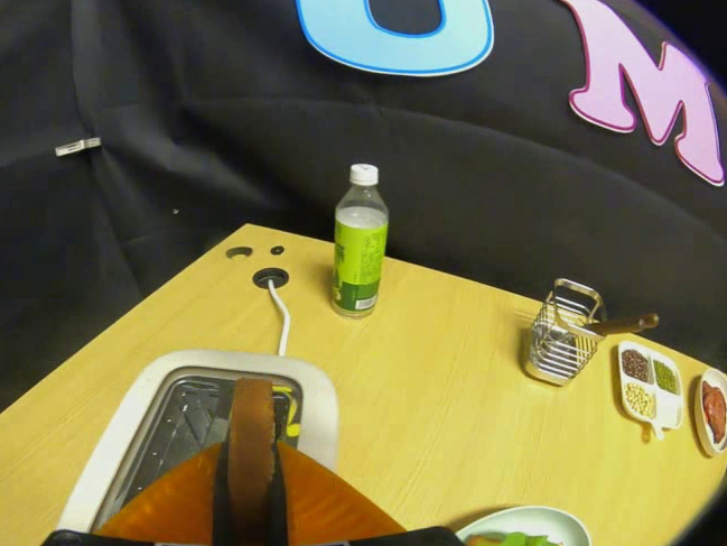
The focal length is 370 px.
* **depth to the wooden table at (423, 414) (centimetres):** 35.3
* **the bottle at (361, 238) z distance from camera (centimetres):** 41.3
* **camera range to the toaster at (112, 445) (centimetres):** 12.9
